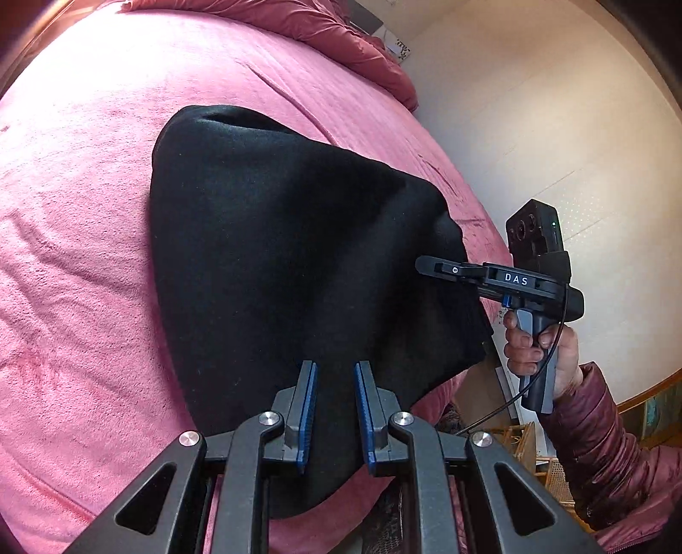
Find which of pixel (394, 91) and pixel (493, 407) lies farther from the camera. Pixel (493, 407)
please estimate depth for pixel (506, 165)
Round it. 55 inches
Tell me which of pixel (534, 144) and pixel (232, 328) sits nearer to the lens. Pixel (232, 328)
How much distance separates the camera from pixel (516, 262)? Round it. 8 inches
